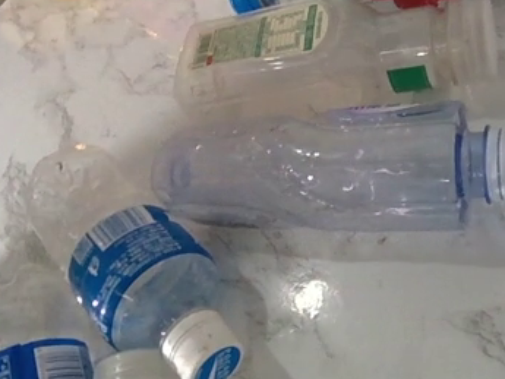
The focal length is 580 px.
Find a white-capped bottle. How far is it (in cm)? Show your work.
Pixel: (302, 59)
Opposite edges: (176, 75), (494, 29)
Apparent size = √((494 − 176)² + (75 − 29)²) = 321 px
Actual size ≈ 16.1 cm
Depth = focal length × actual size / apparent size = 580 × 16.1 / 321 = 29.1 cm
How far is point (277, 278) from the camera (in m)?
0.295
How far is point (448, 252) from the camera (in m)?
0.262
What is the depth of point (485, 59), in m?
0.258
